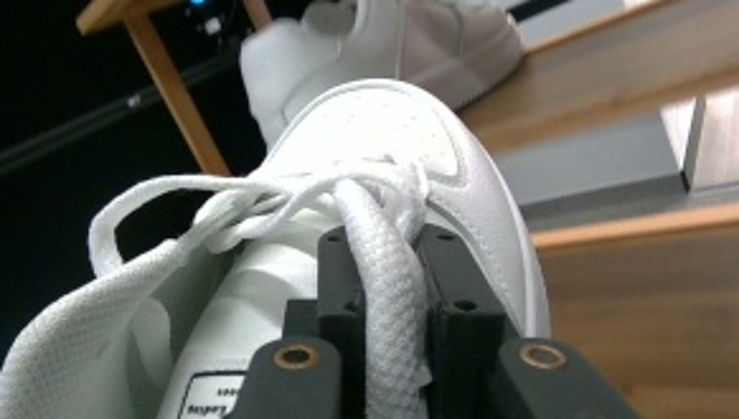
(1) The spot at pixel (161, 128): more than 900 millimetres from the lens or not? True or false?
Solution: True
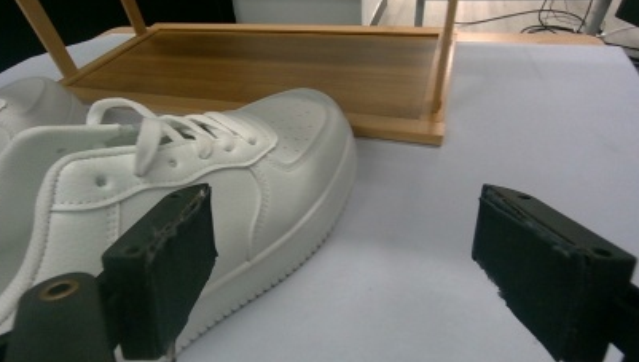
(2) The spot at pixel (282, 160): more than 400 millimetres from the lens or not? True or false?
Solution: False
